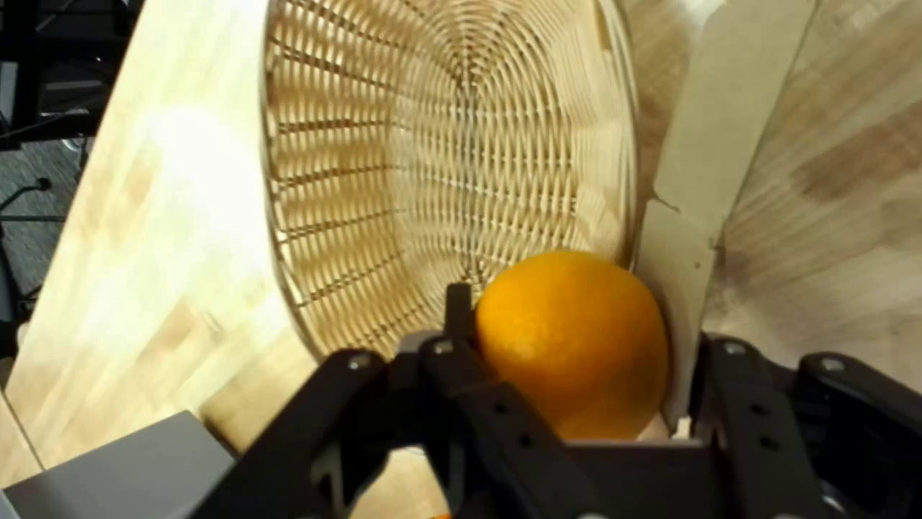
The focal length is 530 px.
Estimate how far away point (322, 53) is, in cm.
24.7
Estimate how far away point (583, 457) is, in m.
0.090
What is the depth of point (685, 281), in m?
0.130
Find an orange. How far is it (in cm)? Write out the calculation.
Pixel: (571, 330)
Edges: (510, 268), (655, 414)
Apparent span = sqrt((655 - 510)^2 + (414 - 268)^2) = 206 px
Physical span: about 5.1 cm
Distance = focal length * physical span / apparent span = 530 * 5.1 / 206 = 13.1 cm
